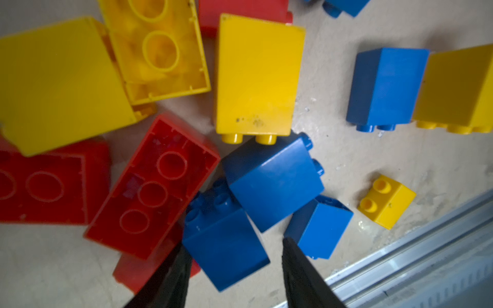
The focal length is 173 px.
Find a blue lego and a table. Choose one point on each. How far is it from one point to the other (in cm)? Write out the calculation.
Blue lego: pixel (224, 248), depth ≈ 8.6 cm
Table: pixel (346, 160), depth ≈ 12.4 cm
Offset across the image ≈ 9.4 cm
Depth offset = 12.4 − 8.6 = 3.8 cm
Straight-line distance = √(offset across the image² + depth offset²) = √(9.4² + 3.8²) = 10.1 cm
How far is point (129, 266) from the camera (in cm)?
9.8
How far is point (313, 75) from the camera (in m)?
0.10
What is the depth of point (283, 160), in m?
0.08
